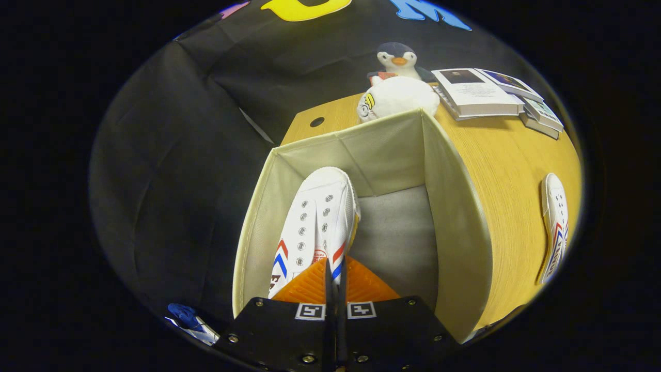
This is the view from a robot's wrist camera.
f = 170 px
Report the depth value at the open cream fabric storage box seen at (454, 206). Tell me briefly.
It's 12.0 centimetres away.
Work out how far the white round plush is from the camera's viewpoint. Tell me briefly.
Estimated at 27.5 centimetres.
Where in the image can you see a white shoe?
(314, 222)
